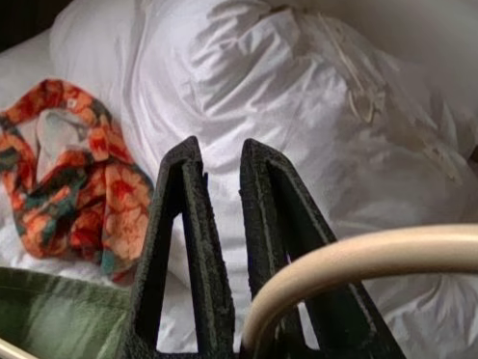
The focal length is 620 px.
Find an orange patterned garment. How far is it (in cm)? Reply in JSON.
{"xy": [79, 199], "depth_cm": 101.4}
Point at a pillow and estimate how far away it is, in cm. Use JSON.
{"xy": [421, 15], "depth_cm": 130.7}
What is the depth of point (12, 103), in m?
1.273
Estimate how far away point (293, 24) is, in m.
1.075
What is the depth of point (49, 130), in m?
1.163
